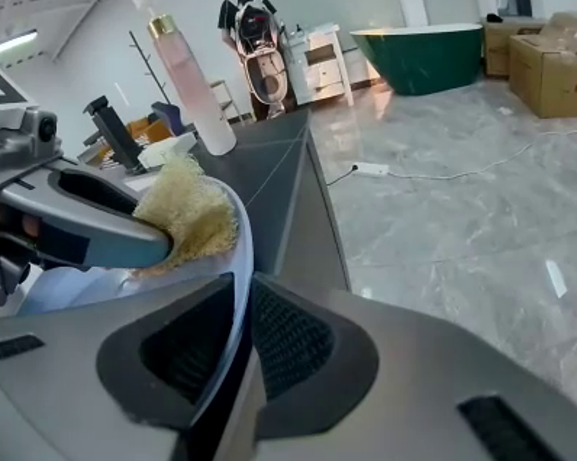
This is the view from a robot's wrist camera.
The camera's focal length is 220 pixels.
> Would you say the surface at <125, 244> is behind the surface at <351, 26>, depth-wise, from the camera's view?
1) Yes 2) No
2)
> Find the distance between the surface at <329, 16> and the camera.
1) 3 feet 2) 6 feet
2)
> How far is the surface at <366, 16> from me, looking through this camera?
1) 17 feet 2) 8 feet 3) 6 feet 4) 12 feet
3)
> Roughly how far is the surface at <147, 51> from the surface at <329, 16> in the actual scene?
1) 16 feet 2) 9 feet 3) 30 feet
2)
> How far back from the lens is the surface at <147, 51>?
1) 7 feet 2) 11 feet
1)
